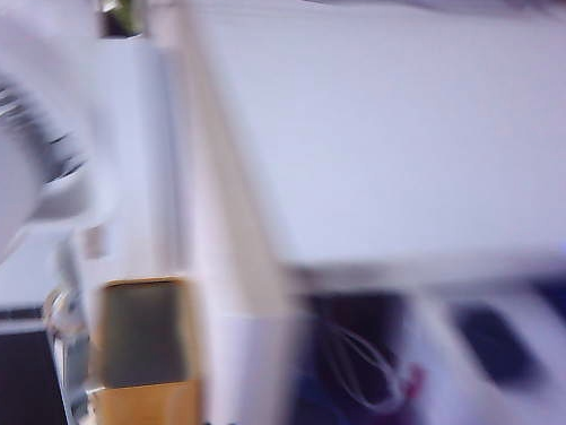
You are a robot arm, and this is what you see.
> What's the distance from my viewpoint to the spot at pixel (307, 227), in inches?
approx. 8.6 in
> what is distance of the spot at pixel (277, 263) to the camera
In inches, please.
approx. 7.7 in
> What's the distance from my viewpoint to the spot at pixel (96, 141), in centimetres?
approx. 40.4 cm
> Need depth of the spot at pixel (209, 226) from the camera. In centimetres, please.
approx. 21.0 cm
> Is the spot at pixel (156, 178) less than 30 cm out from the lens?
no
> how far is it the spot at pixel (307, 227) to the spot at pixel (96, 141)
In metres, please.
approx. 0.252 m
